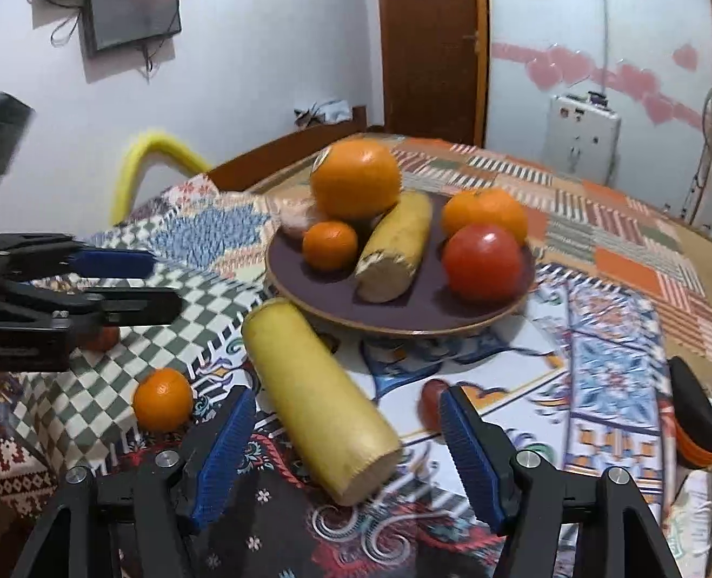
depth of the patchwork cloth at pixel column 620, row 330 (millimetres): 186
the spot at column 398, row 152 depth value (millimetres): 1098
line length the spot at column 175, row 92 to the patchwork cloth at pixel column 620, row 330 (millimetres): 1563
the spot at column 164, row 394 ↔ the spot at column 398, row 152 distance (millimetres): 1127
